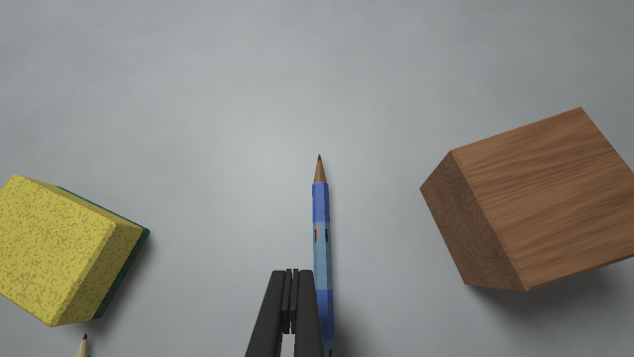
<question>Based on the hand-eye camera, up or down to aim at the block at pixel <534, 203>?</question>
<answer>Up</answer>
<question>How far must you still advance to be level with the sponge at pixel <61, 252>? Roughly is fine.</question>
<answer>Approx. 3 cm</answer>
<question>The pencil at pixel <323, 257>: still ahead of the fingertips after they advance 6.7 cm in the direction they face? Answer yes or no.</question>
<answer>No</answer>
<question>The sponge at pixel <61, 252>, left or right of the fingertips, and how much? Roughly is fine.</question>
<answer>Left: 14 cm</answer>
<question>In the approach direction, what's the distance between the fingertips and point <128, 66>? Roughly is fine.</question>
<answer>Approx. 17 cm</answer>
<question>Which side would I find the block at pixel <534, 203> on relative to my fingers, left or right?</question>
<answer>Right</answer>
